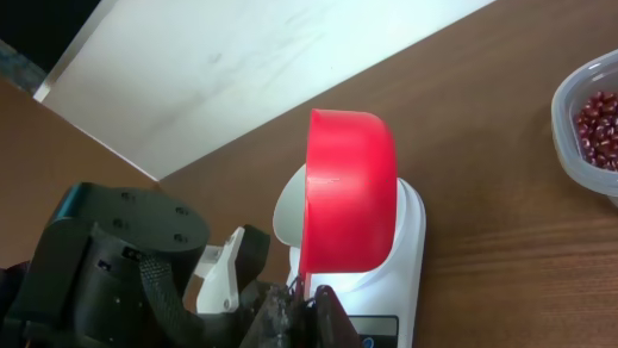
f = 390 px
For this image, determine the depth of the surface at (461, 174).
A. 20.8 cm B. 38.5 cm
B
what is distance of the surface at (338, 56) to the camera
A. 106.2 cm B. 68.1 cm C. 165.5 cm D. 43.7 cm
B
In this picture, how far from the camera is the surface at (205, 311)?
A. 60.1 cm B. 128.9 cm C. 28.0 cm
C
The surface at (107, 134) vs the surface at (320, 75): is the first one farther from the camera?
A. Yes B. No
A
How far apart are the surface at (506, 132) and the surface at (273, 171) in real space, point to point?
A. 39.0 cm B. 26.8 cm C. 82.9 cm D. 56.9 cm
A
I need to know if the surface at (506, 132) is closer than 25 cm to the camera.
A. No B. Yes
A
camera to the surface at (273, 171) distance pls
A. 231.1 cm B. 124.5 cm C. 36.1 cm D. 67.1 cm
D
